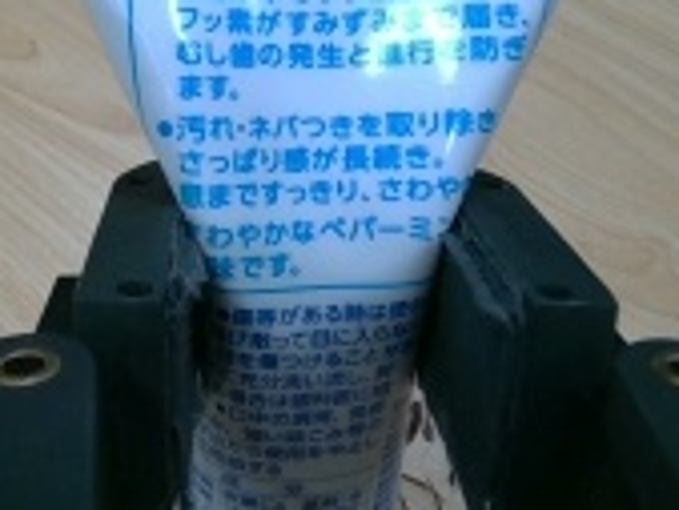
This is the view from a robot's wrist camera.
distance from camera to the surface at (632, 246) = 26.6 cm
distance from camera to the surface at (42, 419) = 6.3 cm
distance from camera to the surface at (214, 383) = 9.1 cm
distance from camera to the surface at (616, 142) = 28.8 cm
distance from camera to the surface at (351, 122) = 8.5 cm
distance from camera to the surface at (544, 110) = 29.2 cm
